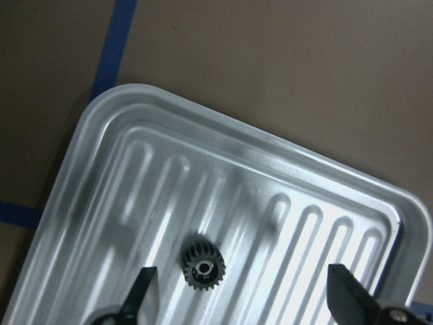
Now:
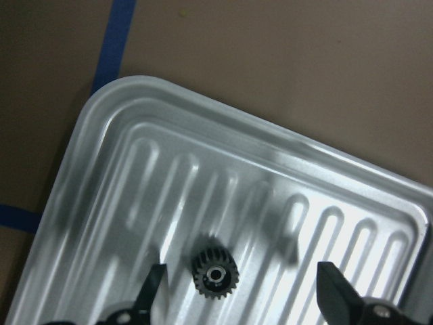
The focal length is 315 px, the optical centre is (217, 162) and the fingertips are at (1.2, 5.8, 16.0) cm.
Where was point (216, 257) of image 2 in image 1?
[205, 251]
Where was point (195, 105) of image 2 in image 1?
[186, 111]
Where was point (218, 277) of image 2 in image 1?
[206, 270]
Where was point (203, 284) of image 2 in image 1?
[192, 276]
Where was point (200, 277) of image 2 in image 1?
[189, 270]
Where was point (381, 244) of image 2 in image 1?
[357, 240]
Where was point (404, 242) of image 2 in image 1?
[378, 238]
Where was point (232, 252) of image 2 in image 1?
[219, 247]
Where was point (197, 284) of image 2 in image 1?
[187, 277]
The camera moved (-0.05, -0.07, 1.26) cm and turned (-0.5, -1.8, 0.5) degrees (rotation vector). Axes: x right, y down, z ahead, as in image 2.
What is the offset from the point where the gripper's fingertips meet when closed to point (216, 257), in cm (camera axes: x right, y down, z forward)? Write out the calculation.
In image 1: (205, 251)
Lens distortion: small
With the camera's turn undone = (205, 251) rotated by (0.5, 1.8, -0.5) degrees = (216, 248)
Parallax in y = 248 − 257 = -9 px, too small to triangulate
Depth ≈ 14.9 cm
Right of the camera = (x − centre x) × depth ÷ focal length = (216 − 217) × 14.9 ÷ 315 = 0.0 cm
Down from the camera = (y − centre y) × depth ÷ focal length = (257 − 162) × 14.9 ÷ 315 = 4.5 cm
From the fingertips = (right, down, depth) − fingertips = (0.0, 4.5, 14.9) − (1.2, 5.8, 16.0) = (-1.2, -1.3, -1.1) cm
Between the fingers? maybe
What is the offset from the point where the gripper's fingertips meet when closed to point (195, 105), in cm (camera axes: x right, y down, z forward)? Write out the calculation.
In image 1: (186, 111)
Lens distortion: small
With the camera's turn undone = (186, 111) rotated by (0.5, 1.8, -0.5) degrees = (195, 109)
Parallax in y = 109 − 105 = 4 px, too small to triangulate
Depth ≈ 14.4 cm
Right of the camera = (x − centre x) × depth ÷ focal length = (195 − 217) × 14.4 ÷ 315 = -1.0 cm
Down from the camera = (y − centre y) × depth ÷ focal length = (105 − 162) × 14.4 ÷ 315 = -2.6 cm
From the fingertips = (right, down, depth) − fingertips = (-1.0, -2.6, 14.4) − (1.2, 5.8, 16.0) = (-2.2, -8.4, -1.6) cm
Between the fingers? no
